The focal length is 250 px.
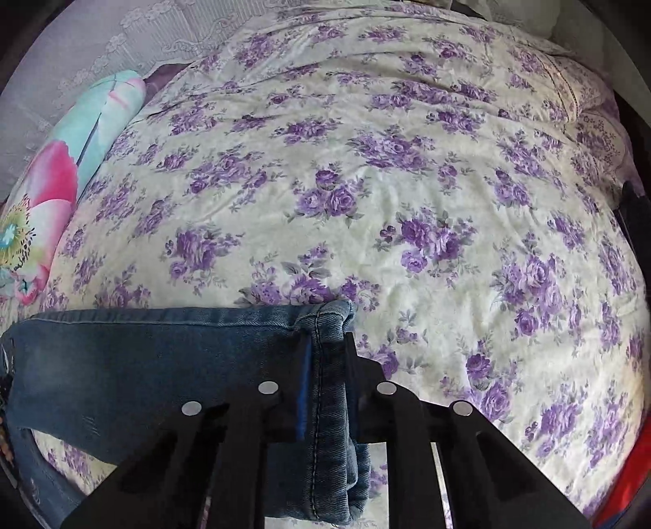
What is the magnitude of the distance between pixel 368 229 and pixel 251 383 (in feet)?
0.372

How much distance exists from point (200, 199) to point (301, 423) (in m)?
0.191

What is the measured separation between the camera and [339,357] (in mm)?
103

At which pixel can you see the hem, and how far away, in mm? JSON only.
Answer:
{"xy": [331, 390], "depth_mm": 97}

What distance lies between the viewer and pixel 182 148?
9.15 inches

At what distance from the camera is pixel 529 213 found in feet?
0.506

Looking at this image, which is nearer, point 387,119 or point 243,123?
point 387,119

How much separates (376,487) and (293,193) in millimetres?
194

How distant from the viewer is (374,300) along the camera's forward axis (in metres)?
0.136

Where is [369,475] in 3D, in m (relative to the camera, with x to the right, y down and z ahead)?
(0.021, 0.100, 0.096)

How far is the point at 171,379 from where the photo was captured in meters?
0.116

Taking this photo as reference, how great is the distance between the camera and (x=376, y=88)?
21.6 centimetres

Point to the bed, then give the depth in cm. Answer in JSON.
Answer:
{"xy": [407, 162], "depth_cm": 18.3}

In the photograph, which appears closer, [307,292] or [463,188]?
[307,292]

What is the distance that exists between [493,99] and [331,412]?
0.358m

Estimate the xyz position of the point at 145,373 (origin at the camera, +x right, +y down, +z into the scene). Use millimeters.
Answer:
(-113, 59, 118)

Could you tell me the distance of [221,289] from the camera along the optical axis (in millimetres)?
147

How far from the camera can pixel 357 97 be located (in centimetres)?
21.7

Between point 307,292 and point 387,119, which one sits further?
point 387,119
